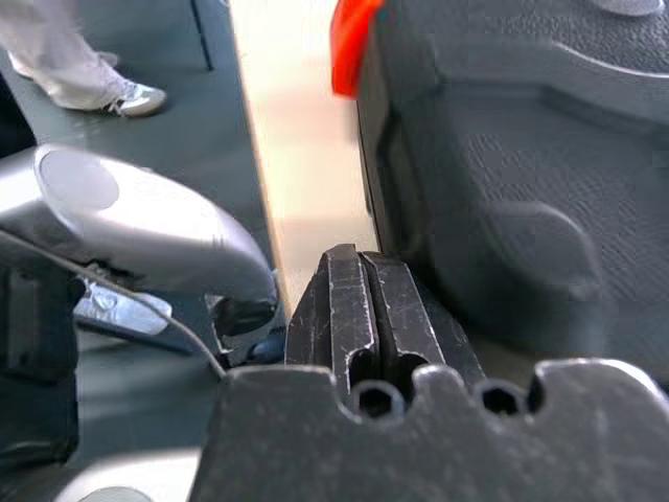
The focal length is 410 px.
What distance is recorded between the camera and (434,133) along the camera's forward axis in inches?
3.81

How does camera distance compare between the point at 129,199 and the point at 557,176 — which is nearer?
the point at 557,176

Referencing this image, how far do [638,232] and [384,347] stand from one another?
0.07 meters

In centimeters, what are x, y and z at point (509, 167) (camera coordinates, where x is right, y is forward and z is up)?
(4.0, 9.2, 1.8)

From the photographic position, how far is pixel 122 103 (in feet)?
3.47

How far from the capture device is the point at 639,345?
3.69 inches

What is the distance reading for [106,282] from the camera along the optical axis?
35.7 centimetres

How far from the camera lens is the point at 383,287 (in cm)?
7.5

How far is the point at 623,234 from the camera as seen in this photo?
0.09m

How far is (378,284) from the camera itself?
0.08 meters

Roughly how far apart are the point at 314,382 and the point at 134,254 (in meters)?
0.35

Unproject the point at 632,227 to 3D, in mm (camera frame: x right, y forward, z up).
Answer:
(69, 94, 5)

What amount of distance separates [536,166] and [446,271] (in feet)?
0.11

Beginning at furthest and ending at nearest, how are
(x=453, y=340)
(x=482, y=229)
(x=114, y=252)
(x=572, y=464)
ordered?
(x=114, y=252) > (x=482, y=229) > (x=453, y=340) > (x=572, y=464)

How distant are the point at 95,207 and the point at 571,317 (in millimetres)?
337

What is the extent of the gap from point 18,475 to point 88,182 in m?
0.20

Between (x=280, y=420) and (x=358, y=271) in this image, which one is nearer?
(x=280, y=420)

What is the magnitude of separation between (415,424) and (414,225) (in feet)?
0.20

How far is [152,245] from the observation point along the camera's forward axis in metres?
0.36

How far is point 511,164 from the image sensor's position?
92 mm

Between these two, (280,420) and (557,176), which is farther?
(557,176)

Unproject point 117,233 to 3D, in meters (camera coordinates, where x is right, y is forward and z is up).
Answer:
(-0.174, 0.336, 0.013)

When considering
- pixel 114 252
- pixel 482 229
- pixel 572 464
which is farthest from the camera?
pixel 114 252
